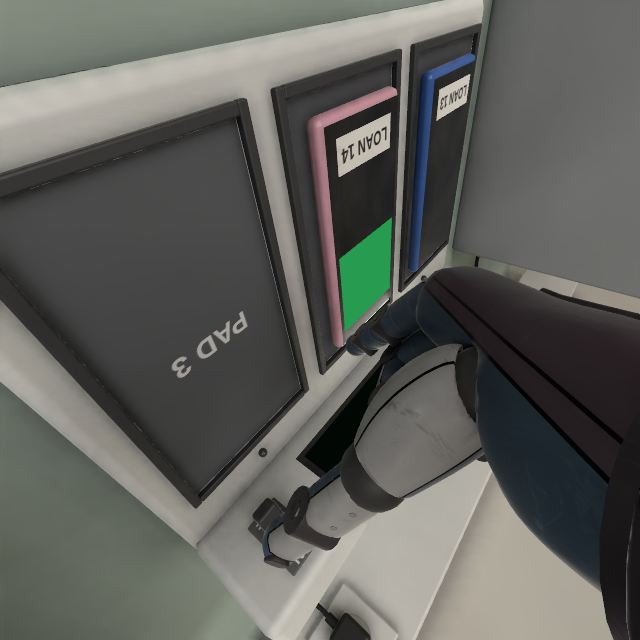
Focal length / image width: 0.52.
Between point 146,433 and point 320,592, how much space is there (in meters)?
0.155

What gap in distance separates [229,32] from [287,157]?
56 mm

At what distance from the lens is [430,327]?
9.7 centimetres

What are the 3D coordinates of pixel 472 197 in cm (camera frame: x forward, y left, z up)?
(43.1, -18.9, 15.2)

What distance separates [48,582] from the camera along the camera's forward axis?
0.584ft

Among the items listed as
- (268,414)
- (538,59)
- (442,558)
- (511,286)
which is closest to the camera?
(511,286)

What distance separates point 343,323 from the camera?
23.9 centimetres

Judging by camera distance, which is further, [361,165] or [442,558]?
[442,558]

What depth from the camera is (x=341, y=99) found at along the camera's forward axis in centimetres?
17.3

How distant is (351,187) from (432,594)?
0.516 meters

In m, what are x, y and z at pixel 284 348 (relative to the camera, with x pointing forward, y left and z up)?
(0.212, 0.022, -0.017)

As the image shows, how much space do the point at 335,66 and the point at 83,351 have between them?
0.532 feet

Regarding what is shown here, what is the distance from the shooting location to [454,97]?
24.5 cm

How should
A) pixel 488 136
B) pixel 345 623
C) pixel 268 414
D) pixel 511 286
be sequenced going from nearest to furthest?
pixel 511 286 < pixel 268 414 < pixel 488 136 < pixel 345 623

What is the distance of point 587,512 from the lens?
0.046 m

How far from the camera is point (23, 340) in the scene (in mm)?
105

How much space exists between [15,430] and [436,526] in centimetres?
53.3

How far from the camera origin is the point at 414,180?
26.1 cm

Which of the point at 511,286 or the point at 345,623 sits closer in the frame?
the point at 511,286

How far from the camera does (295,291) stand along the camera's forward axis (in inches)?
7.90

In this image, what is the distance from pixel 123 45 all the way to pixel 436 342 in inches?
5.77

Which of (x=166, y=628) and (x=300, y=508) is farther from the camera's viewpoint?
(x=166, y=628)

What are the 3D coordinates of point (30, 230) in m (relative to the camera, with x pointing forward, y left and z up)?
(0.097, 0.081, 0.025)
